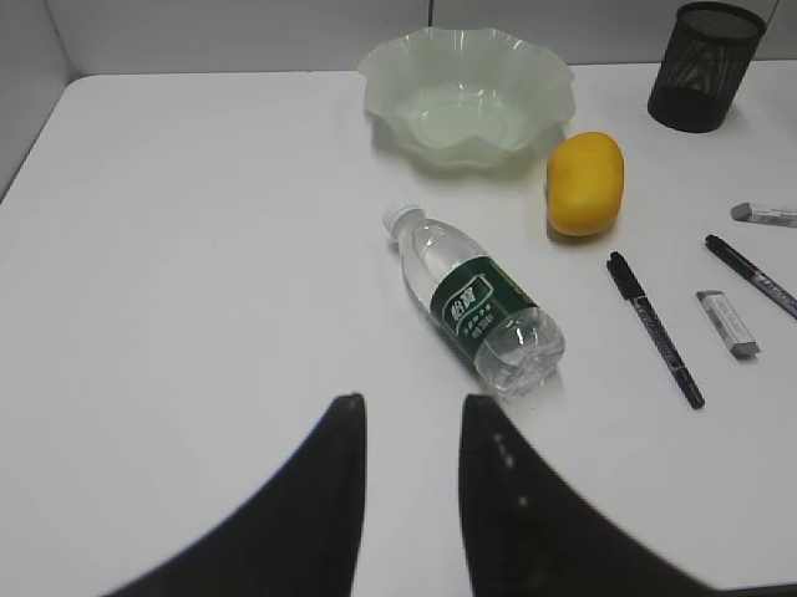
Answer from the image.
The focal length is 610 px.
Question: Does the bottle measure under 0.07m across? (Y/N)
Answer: Y

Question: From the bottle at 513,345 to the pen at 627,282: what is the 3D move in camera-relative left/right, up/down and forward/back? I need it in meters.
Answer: right by 0.104m, then up by 0.038m, then forward by 0.091m

